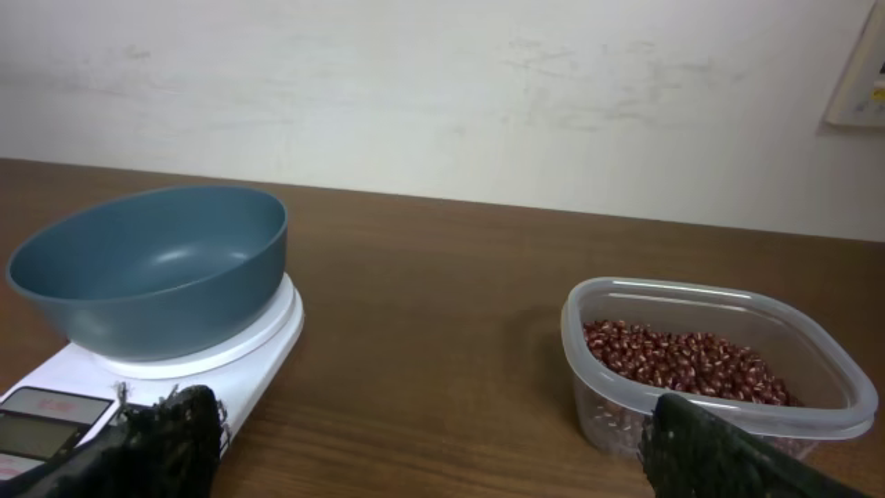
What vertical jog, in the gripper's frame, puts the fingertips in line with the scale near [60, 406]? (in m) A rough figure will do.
down: 0.13 meters
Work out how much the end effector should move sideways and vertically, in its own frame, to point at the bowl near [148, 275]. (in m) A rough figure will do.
left: 0.24 meters; down: 0.10 meters
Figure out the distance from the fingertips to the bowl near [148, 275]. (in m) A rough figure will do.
around 0.36 meters
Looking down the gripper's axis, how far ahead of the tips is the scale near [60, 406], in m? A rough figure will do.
around 0.14 meters
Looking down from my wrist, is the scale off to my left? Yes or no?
yes
